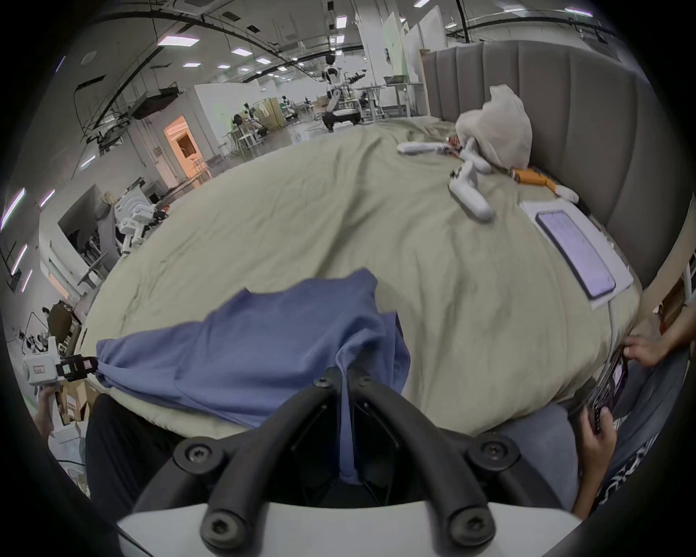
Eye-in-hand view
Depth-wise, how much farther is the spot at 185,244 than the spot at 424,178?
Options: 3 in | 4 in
3 in
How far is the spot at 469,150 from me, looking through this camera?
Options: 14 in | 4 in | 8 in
14 in
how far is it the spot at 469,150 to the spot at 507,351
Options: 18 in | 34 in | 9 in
18 in
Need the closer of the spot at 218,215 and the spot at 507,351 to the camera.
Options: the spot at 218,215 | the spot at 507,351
the spot at 507,351
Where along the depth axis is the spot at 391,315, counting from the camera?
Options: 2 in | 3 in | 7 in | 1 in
7 in
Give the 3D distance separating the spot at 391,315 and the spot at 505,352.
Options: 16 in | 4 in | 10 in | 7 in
4 in
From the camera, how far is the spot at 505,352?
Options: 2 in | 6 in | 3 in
6 in
